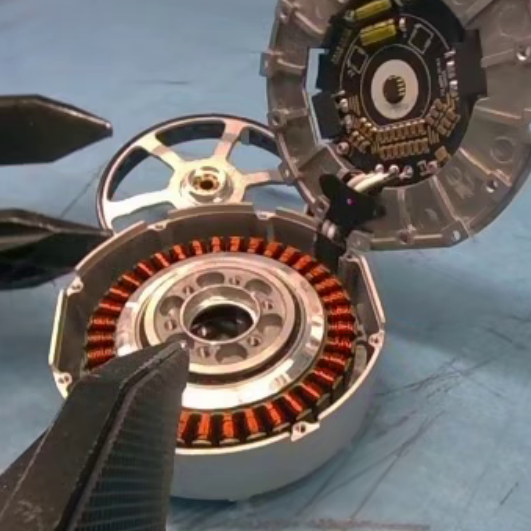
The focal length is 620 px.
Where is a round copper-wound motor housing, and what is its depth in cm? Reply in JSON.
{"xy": [257, 429], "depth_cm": 15.5}
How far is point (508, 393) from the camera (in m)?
0.19
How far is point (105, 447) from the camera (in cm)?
7.2
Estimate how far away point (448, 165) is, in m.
0.17
